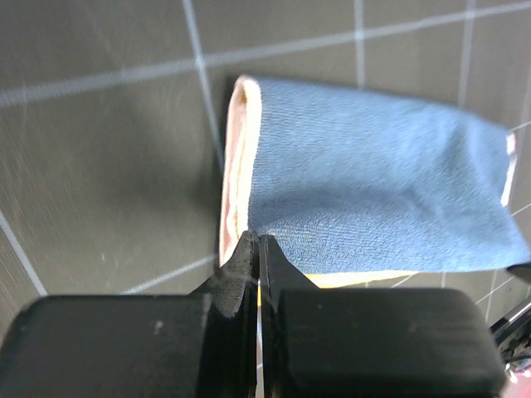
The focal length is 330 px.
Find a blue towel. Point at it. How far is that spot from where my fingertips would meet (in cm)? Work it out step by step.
Where the fingertips would meet: pixel (258, 240), depth ≈ 14.9 cm
Blue towel: pixel (373, 182), depth ≈ 21.3 cm
Ahead = object depth - fingertip depth = 21.3 - 14.9 = 6.4 cm
Right of the fingertips ≈ 7.4 cm
Down from the fingertips ≈ -3.1 cm
Total distance = sqrt(ahead^2 + right^2 + down^2) = sqrt(6.4^2 + 7.4^2 + (-3.1)^2) = 10.3 cm
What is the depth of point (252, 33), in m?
0.17
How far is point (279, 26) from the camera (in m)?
0.17
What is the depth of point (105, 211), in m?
0.16
